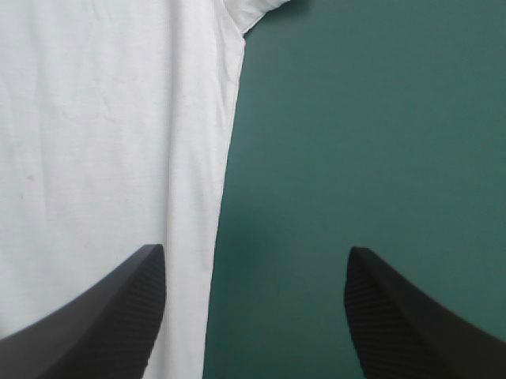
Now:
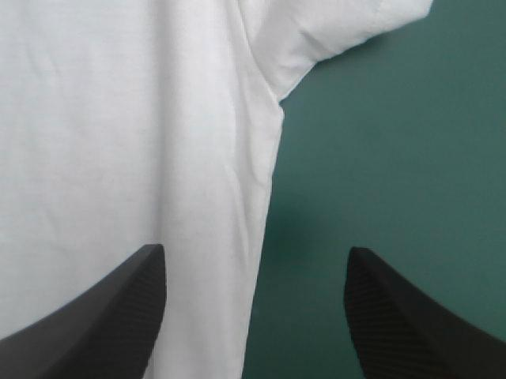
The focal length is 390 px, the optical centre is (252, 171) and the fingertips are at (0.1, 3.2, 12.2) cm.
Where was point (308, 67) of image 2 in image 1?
[259, 16]
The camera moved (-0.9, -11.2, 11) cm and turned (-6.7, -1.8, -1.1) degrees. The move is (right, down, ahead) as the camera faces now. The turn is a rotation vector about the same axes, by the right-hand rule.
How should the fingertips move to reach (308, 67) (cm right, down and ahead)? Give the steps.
Same point in image 1: (259, 16)
Lens distortion: small
Without the rotation = (259, 16) rotated by (6.7, 1.8, 1.1) degrees = (276, -40)
Disparity in y = -40 − 67 = -107 px
Pixels from centre = -40 − 171 = -211 px
Depth = (focal length × move down − pixels from centre × move ahead) ÷ disparity = (390 × (-11.2) − (-211) × 11) ÷ (-107) = (-4368 − (-2321)) ÷ (-107) = -2047 ÷ (-107) = 19.1 cm
Right of the camera = (x − centre x) × depth ÷ focal length = (308 − 252) × 19.1 ÷ 390 = 2.7 cm
Down from the camera = (y − centre y) × depth ÷ focal length = (67 − 171) × 19.1 ÷ 390 = -5.1 cm
From the fingertips = (right, down, depth) − fingertips = (2.7, -5.1, 19.1) − (0.1, 3.2, 12.2) = (2.6, -8.3, 6.9) cm
Between the fingers? no
